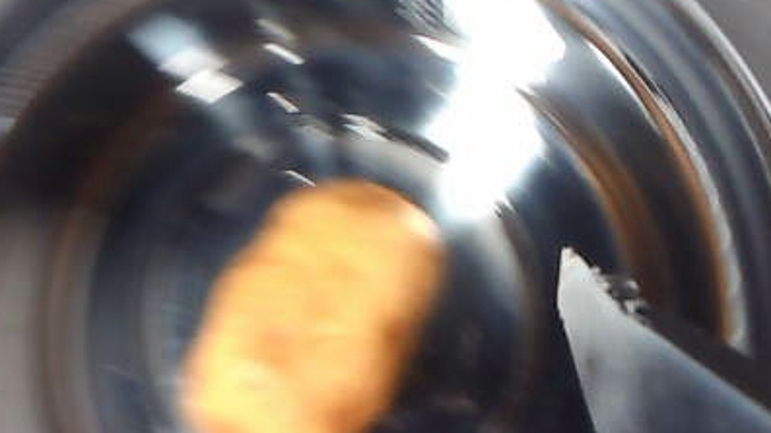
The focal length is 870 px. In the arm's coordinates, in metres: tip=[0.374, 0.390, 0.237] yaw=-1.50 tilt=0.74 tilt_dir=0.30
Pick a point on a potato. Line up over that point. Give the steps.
Potato: at (313, 331)
Where the gripper would land: (346, 355)
Offset right in the image ≈ -0.009 m
Offset up in the image ≈ 0.007 m
Image right, in the arm's axes = (cos(yaw), sin(yaw)) = (cos(-1.50), sin(-1.50)) = (0.071, -0.997)
Image up, in the arm's axes = (-sin(yaw), cos(yaw)) = (0.997, 0.071)
Move = offset right × image right + offset up × image up = -0.009 × (0.071, -0.997) + 0.007 × (0.997, 0.071) = (0.006, 0.009) m
Target = tip + move = (0.374, 0.390) + (0.006, 0.009) = (0.380, 0.399) m
Length of the move = √(0.006² + 0.009²) = 0.011 m
Lined up before moving (within 0.02 m)? 0.011 < 0.02, so yes
